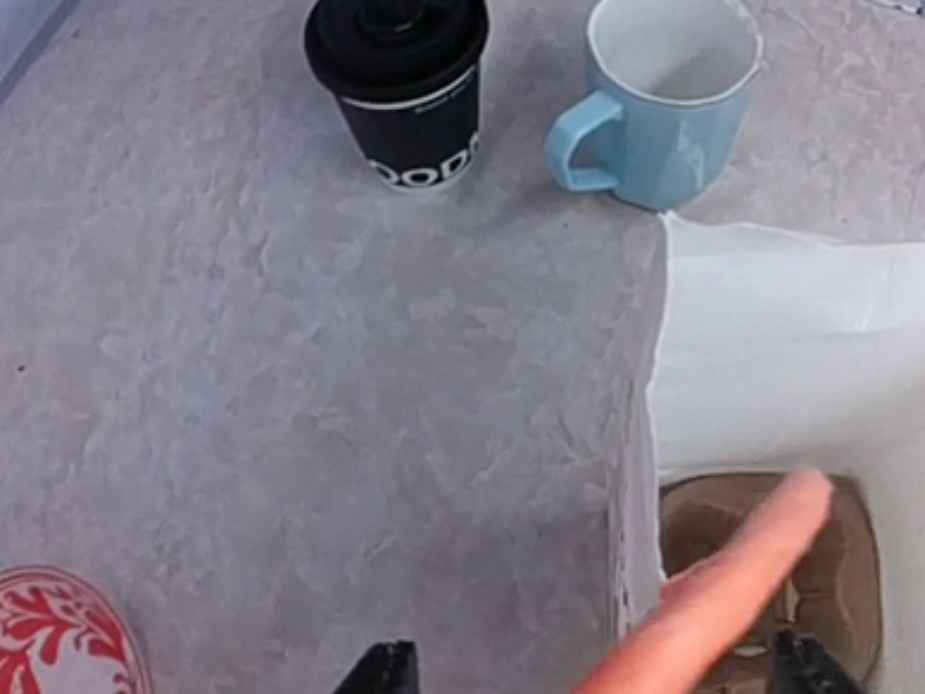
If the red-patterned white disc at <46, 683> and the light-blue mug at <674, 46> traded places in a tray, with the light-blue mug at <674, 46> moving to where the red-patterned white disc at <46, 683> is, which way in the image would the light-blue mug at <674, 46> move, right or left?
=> Left.
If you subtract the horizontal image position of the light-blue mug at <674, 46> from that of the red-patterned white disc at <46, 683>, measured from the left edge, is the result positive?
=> No.
